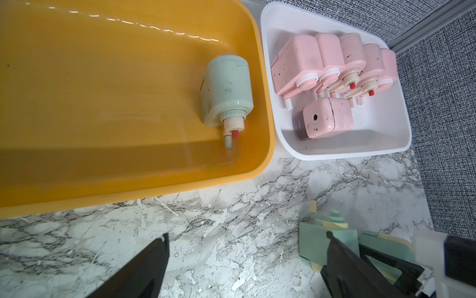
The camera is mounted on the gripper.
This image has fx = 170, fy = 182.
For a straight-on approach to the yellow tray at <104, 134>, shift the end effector seventeen centimetres left and one centimetre up.
